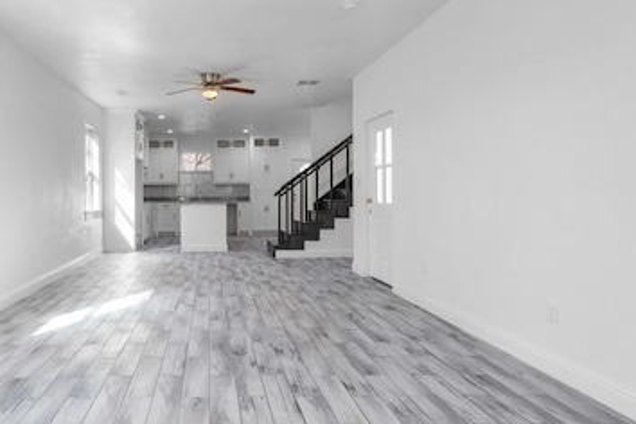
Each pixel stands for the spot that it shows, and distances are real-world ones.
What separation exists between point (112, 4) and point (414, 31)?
297 cm

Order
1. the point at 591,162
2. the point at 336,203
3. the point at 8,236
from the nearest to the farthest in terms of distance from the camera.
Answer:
the point at 591,162
the point at 8,236
the point at 336,203

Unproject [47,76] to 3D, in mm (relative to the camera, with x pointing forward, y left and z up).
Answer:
(5288, 3398, 1709)

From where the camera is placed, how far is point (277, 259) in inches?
326

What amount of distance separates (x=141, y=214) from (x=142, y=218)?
0.41 meters

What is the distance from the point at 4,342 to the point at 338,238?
620cm

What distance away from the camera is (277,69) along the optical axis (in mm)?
6141

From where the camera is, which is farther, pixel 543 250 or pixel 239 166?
pixel 239 166

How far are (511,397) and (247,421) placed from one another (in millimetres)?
1451

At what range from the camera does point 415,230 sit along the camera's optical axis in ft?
16.7

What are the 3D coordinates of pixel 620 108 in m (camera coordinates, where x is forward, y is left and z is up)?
(2.76, -1.47, 0.53)

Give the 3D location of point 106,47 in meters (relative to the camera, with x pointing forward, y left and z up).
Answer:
(4.70, 2.30, 1.80)

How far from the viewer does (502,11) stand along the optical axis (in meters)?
3.62

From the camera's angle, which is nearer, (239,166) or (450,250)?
(450,250)

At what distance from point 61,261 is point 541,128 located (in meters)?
5.67

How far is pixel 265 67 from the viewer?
600 cm

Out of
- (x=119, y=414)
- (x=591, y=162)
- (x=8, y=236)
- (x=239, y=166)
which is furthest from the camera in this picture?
(x=239, y=166)

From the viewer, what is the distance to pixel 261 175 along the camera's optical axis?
1327 cm

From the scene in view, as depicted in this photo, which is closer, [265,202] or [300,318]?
[300,318]

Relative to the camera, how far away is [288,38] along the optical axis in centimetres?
493

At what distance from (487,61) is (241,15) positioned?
2042 mm

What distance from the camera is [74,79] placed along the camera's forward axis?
602 cm

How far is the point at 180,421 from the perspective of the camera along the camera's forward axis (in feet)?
7.36
